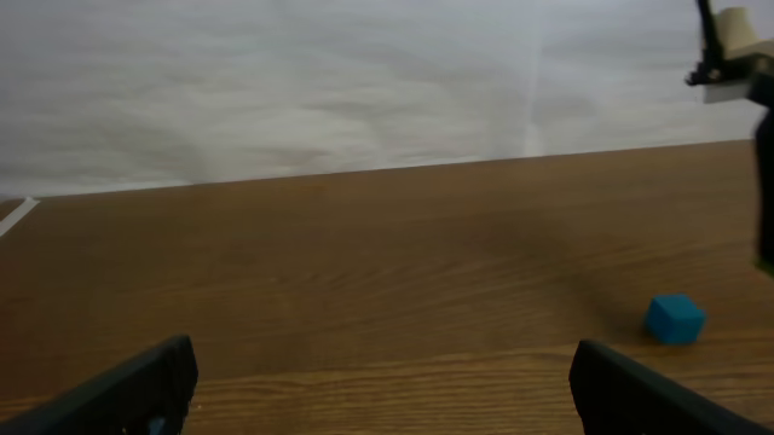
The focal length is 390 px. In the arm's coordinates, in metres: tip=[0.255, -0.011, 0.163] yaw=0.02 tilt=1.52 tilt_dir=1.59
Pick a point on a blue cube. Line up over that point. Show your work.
Blue cube: at (674, 317)
Spot straight below the gripper: below the image
Error right in the image ≈ 0.205 m
Error up in the image ≈ 0.167 m
Image right, in the arm's axes = (cos(yaw), sin(yaw)) = (cos(0.02), sin(0.02)) = (1.000, 0.020)
Image up, in the arm's axes = (-sin(yaw), cos(yaw)) = (-0.020, 1.000)
Move = error right * image right + error up * image up = 0.205 * (1.000, 0.020) + 0.167 * (-0.020, 1.000) = (0.202, 0.171) m
Goal = tip + move = (0.255, -0.011) + (0.202, 0.171) = (0.457, 0.160) m
Distance to move = sqrt(0.202^2 + 0.171^2) = 0.265 m
Lined up already (within 0.02 m)? 0.265 >= 0.02, so no
